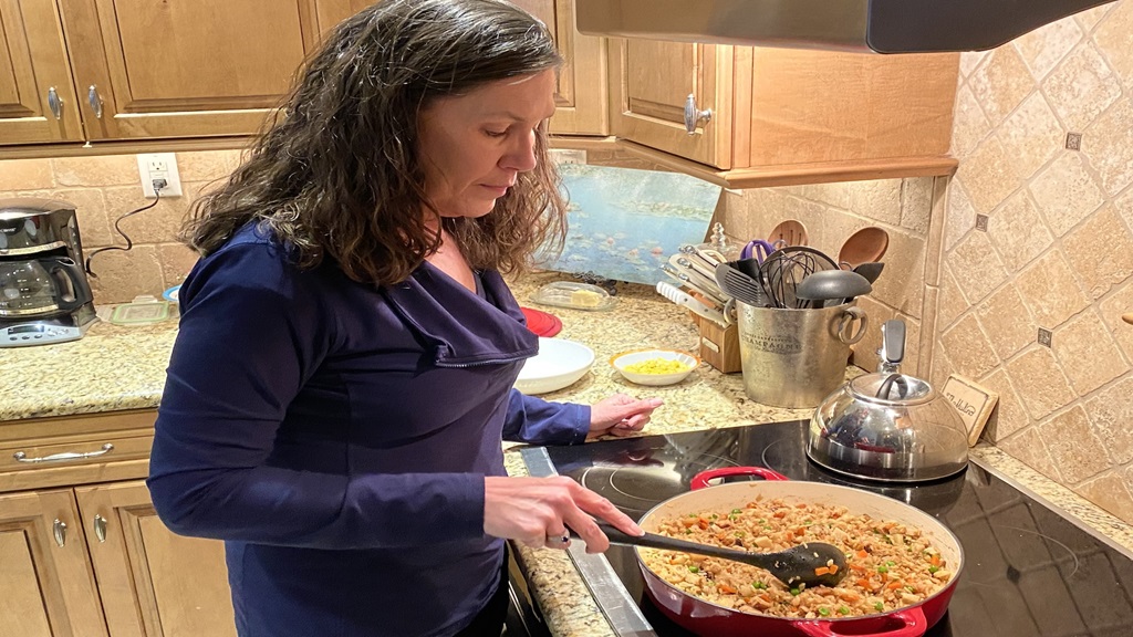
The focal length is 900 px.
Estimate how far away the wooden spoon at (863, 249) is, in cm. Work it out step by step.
Opposite edges: (838, 252), (889, 240)
Physical size across the line of sight ~ 9.2 cm
Apparent size = sqrt((889 - 838)**2 + (252 - 240)**2) = 52 px
Depth = focal length * physical size / apparent size = 900 * 9.2 / 52 = 159.2 cm
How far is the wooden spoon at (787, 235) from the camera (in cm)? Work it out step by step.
Opposite edges: (766, 240), (807, 235)
Physical size across the line of sight ~ 8.1 cm
Apparent size = sqrt((807 - 766)**2 + (240 - 235)**2) = 41 px
Depth = focal length * physical size / apparent size = 900 * 8.1 / 41 = 177.8 cm
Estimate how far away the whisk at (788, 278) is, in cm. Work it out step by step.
Opposite edges: (760, 267), (840, 267)
Physical size across the line of sight ~ 13.1 cm
Apparent size = 840 - 760 = 80 px
Depth = focal length * physical size / apparent size = 900 * 13.1 / 80 = 147.4 cm
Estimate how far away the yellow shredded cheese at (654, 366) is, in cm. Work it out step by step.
Opposite edges: (624, 367), (692, 367)
Physical size across the line of sight ~ 12.8 cm
Apparent size = 692 - 624 = 68 px
Depth = focal length * physical size / apparent size = 900 * 12.8 / 68 = 169.4 cm
